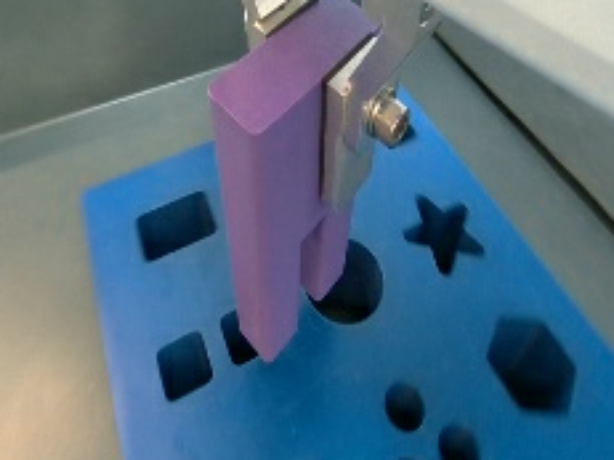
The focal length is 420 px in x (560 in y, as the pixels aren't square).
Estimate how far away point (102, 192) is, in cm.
25.2
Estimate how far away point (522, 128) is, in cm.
37.1
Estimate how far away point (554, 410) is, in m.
0.202
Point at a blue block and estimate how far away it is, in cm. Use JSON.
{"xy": [447, 410], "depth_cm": 19.1}
